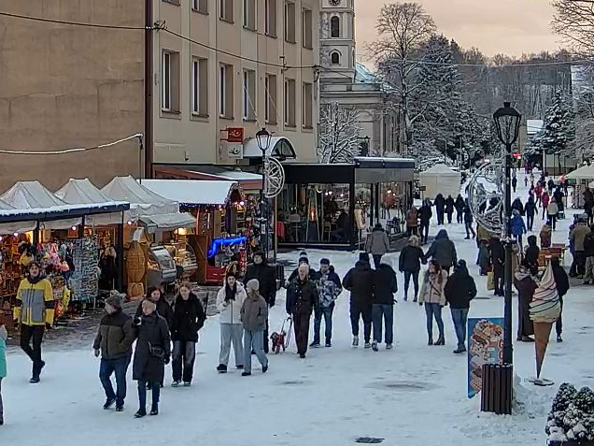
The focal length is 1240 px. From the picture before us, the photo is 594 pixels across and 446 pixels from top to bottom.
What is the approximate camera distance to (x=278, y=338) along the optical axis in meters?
22.1

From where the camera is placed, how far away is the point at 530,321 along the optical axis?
22.2m

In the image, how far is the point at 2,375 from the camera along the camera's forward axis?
619 inches

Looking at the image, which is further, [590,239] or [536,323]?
[590,239]

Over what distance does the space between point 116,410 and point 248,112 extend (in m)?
28.2

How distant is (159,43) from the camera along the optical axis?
36.4 metres

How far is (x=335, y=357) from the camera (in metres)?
21.8

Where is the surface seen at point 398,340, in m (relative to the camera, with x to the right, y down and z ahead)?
(1.92, 2.22, 23.67)

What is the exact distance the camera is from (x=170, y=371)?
67.2ft

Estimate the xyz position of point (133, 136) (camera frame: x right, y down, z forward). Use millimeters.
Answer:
(-4783, -2508, 35953)

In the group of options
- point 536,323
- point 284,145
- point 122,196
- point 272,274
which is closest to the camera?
point 536,323

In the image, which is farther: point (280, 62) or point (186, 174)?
point (280, 62)

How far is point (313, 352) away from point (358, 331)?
1.25 metres

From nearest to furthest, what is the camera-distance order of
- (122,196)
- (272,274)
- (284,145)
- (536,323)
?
(536,323) → (272,274) → (122,196) → (284,145)

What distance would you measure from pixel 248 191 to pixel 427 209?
13.8 meters

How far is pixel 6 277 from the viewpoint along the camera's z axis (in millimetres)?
25416

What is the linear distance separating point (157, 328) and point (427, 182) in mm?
58788

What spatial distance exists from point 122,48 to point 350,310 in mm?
15719

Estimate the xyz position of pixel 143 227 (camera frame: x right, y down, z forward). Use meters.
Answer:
(-3.80, 0.11, 30.58)

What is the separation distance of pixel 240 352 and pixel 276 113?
2722 centimetres

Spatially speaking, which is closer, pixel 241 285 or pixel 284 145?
pixel 241 285

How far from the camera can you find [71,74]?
3632 centimetres

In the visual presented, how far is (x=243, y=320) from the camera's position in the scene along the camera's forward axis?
20010mm
